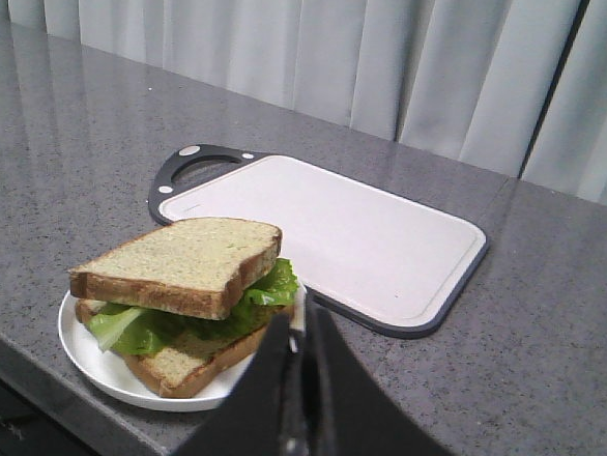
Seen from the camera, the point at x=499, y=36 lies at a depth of 0.71m.
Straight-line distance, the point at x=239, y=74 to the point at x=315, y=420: 0.91m.
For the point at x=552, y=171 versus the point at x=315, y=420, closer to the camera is the point at x=315, y=420.
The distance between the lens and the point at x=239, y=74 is 0.93m.
